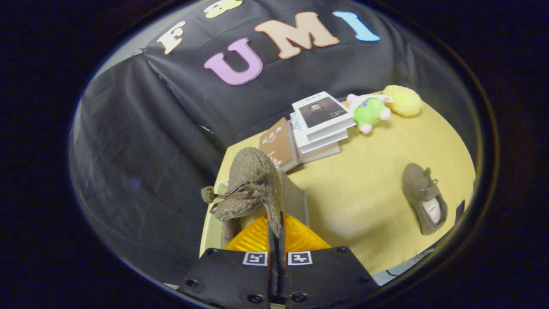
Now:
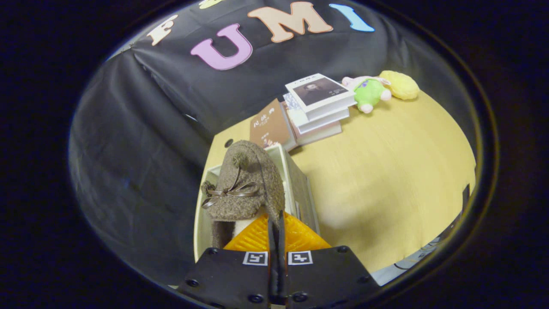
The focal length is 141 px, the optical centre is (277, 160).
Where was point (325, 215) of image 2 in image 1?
[321, 228]
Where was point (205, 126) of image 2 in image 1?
[219, 138]
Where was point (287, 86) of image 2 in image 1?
[294, 105]
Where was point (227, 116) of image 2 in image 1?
[240, 130]
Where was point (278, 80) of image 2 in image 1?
[287, 96]
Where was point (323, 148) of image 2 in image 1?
[323, 166]
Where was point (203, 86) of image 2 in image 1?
[217, 100]
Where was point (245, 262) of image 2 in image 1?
on the gripper
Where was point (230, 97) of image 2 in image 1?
[243, 112]
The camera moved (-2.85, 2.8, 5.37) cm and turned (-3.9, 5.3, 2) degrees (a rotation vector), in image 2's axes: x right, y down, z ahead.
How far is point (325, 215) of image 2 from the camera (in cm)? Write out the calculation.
In image 1: (321, 228)
Lens distortion: too large to triangulate
Depth ≈ 28.9 cm
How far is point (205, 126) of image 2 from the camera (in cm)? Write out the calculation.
In image 1: (219, 138)
Lens distortion: too large to triangulate
Depth ≈ 82.9 cm
